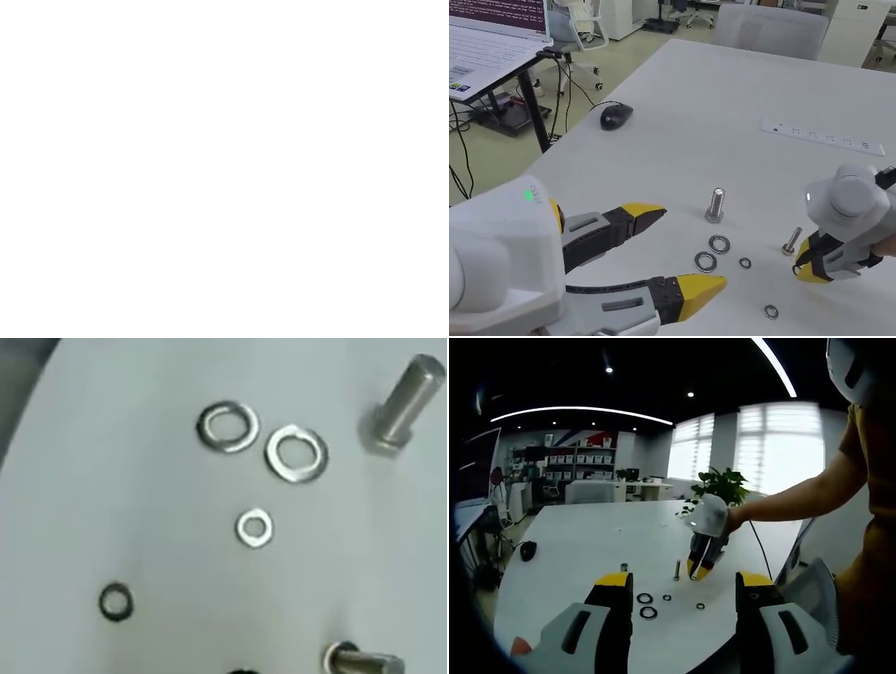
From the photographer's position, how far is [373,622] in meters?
0.147

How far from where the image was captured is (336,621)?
14.8cm

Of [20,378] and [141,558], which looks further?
[20,378]

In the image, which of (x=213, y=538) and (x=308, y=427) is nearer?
(x=213, y=538)

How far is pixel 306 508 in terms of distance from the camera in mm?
170

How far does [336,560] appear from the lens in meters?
0.159

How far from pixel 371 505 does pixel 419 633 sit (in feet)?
0.243

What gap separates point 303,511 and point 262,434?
5.1cm

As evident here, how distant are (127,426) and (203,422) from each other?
1.80 inches

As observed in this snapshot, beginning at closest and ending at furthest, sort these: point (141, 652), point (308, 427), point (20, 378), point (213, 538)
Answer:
point (141, 652) < point (213, 538) < point (308, 427) < point (20, 378)

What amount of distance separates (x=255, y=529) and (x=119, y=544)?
7.0cm

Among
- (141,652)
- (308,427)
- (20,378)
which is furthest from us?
(20,378)

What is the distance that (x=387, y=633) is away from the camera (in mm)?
145

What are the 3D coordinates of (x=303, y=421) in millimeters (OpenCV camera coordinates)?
(47, -51, 191)

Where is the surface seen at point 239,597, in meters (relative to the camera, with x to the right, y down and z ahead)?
(0.008, 0.043, 0.154)

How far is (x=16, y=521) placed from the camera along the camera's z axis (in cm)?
17.2

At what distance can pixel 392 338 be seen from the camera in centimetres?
22.4

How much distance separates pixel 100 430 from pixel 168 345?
3.21 inches

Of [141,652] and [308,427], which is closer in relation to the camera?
[141,652]

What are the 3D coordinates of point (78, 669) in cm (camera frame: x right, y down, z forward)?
(-7.3, 8.0, 14.1)

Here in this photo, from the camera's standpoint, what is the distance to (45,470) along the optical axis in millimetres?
184

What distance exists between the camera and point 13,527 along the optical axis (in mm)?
171
